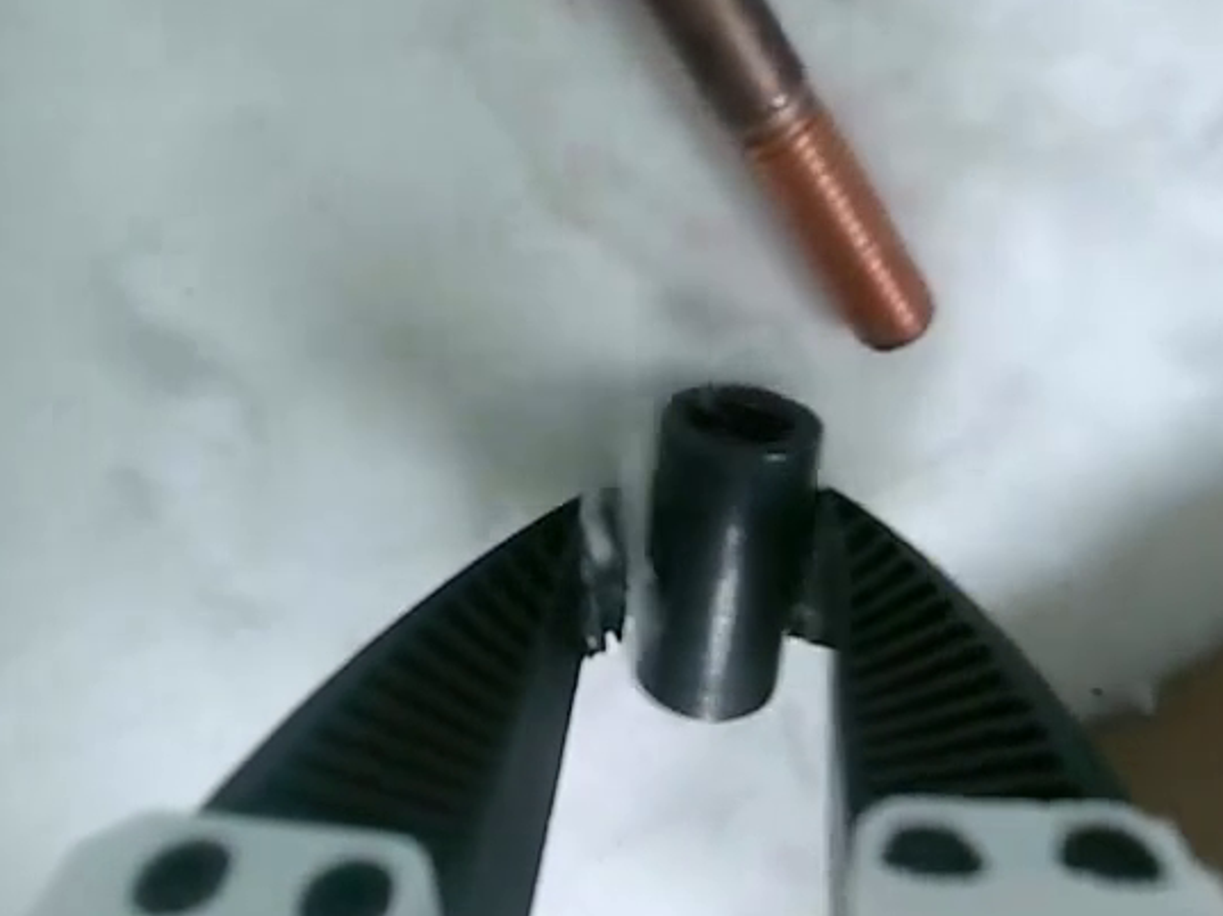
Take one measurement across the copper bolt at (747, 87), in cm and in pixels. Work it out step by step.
Real span: about 1.1 cm
Edges: (712, 109), (798, 57)
Span in the image = sqrt((798 - 712)^2 + (109 - 57)^2) = 100 px
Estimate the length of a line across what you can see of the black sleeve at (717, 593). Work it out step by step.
Real span: about 4.1 cm
Edges: (695, 719), (754, 387)
Span in the image = sqrt((754 - 695)^2 + (719 - 387)^2) = 337 px
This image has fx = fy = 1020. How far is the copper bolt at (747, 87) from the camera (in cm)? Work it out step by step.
Distance = focal length * real span / span in the image = 1020 * 1.1 / 100 = 11.2 cm
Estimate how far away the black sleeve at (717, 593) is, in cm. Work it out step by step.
Distance = focal length * real span / span in the image = 1020 * 4.1 / 337 = 12.4 cm
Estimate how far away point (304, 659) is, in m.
0.146
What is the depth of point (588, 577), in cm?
12.1
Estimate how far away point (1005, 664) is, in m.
0.101
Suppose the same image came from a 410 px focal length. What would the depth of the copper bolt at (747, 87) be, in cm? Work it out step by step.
Distance = focal length * real span / span in the image = 410 * 1.1 / 100 = 4.5 cm
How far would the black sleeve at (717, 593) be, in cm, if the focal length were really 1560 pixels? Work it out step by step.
Distance = focal length * real span / span in the image = 1560 * 4.1 / 337 = 19.0 cm
